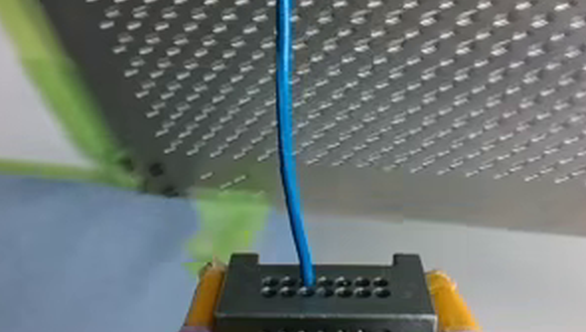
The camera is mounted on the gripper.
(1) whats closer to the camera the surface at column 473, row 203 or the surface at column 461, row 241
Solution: the surface at column 473, row 203
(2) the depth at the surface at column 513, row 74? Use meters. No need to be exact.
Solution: 0.35 meters
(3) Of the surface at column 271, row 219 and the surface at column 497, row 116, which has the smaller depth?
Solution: the surface at column 497, row 116
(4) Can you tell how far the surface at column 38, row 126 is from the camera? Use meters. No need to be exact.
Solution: 0.52 meters
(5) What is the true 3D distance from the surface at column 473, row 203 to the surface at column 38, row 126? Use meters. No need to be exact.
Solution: 0.36 meters
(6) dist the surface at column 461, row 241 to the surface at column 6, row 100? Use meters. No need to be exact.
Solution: 0.47 meters
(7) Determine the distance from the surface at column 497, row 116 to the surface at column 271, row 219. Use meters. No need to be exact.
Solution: 0.24 meters
